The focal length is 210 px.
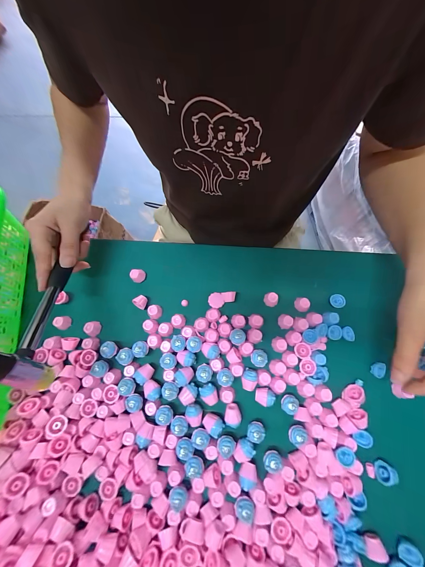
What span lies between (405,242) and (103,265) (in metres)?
0.394

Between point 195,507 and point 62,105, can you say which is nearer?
point 195,507

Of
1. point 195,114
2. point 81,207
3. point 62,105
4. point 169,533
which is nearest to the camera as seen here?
point 195,114

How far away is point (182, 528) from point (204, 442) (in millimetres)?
84

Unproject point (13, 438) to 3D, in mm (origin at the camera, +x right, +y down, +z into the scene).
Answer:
(-222, 173, 230)

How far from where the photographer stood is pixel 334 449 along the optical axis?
233 mm

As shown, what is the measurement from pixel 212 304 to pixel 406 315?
214 mm

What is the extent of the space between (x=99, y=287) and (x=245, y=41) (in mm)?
346

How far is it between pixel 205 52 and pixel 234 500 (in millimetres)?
496

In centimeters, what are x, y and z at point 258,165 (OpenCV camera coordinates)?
(4.9, -12.6, 22.1)

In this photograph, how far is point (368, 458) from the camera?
0.244 meters

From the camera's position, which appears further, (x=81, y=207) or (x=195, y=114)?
(x=81, y=207)

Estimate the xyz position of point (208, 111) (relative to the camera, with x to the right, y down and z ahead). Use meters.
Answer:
(-0.004, -0.151, 0.182)

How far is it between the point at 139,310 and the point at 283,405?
258 millimetres

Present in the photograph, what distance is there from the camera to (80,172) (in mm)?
300

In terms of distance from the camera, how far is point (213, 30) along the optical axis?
21.3cm

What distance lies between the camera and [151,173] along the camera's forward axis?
1199 millimetres

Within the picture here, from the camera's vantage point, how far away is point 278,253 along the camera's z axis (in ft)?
1.248

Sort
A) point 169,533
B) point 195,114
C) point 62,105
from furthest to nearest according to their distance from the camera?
point 62,105, point 169,533, point 195,114

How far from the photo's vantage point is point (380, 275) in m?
0.302

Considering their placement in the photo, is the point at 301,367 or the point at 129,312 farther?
the point at 129,312

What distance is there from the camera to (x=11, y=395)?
0.256m

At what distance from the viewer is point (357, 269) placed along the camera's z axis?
31.9 cm
